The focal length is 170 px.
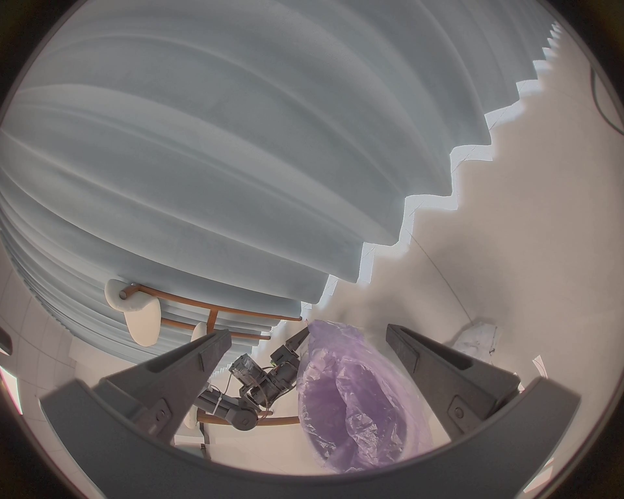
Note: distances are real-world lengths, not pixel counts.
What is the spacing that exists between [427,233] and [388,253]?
0.135 meters

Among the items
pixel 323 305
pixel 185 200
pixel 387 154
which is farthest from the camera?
pixel 323 305

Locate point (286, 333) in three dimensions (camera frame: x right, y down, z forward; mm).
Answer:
(-129, 437, 817)

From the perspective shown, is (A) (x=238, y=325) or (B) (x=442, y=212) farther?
(A) (x=238, y=325)

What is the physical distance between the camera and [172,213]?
266 mm

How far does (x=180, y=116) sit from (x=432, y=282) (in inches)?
23.60

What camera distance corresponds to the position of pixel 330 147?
306 millimetres

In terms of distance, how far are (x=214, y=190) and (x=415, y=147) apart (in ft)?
1.367

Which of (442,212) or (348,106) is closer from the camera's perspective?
(348,106)

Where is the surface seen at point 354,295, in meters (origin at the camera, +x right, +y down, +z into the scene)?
(0.149, 0.157, 0.556)

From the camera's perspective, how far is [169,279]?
468 mm

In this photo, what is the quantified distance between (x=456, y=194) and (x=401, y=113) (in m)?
0.297

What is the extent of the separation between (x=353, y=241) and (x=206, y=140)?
462 mm

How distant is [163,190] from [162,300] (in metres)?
0.576

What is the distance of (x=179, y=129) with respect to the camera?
194 mm

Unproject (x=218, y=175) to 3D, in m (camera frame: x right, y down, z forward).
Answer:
(-0.200, -0.160, 0.319)

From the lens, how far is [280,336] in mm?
849

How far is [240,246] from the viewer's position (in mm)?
480

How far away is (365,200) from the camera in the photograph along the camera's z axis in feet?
1.179

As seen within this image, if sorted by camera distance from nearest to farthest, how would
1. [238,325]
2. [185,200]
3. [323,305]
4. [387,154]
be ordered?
1. [185,200]
2. [387,154]
3. [323,305]
4. [238,325]

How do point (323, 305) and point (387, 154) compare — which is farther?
point (323, 305)

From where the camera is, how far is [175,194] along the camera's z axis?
27.0cm

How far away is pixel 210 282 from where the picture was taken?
544mm
